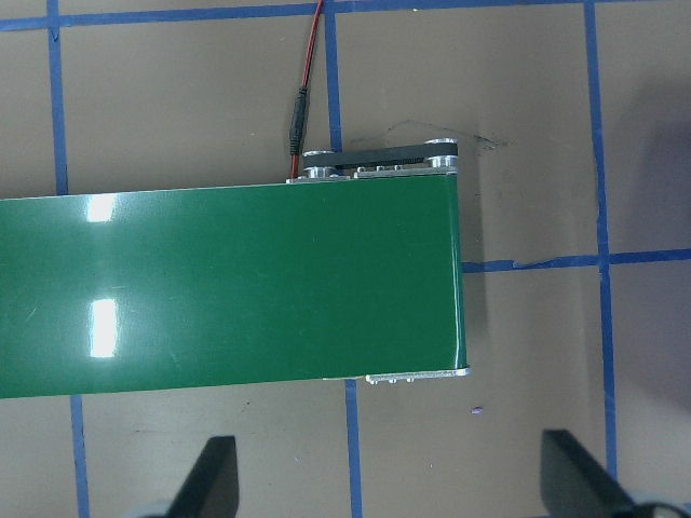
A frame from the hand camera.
Query: Is the belt positioned less than 600 millimetres from the arm's fingertips?
Result: yep
